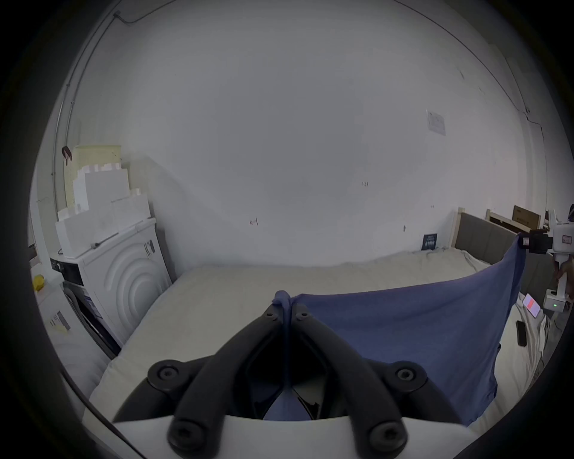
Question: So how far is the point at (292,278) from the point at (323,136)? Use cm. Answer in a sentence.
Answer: Measured in 3D, the distance from the point at (292,278) to the point at (323,136) is 75.7 cm.

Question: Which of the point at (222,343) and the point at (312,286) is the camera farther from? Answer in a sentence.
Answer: Depth comparison of the point at (222,343) and the point at (312,286): the farther is the point at (312,286).

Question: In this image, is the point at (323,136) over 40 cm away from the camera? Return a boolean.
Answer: True

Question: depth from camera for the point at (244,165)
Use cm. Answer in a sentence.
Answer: From the lens, the point at (244,165) is about 82.7 cm away.

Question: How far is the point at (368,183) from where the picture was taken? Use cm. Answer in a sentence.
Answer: From the lens, the point at (368,183) is about 87.8 cm away.

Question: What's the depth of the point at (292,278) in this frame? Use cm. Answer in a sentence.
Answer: Relative to the camera, the point at (292,278) sits at a depth of 83.7 cm.

